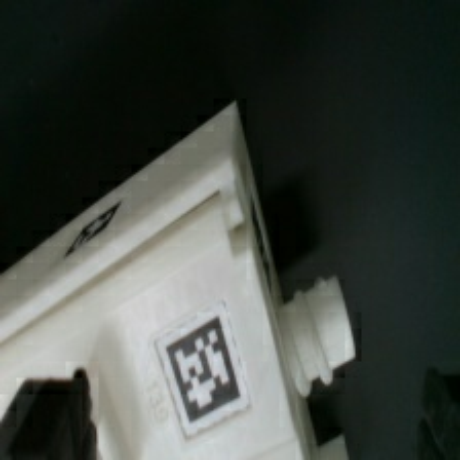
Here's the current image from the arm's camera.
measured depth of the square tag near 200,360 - 11.2 cm.
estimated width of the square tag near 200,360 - 2.5 cm.
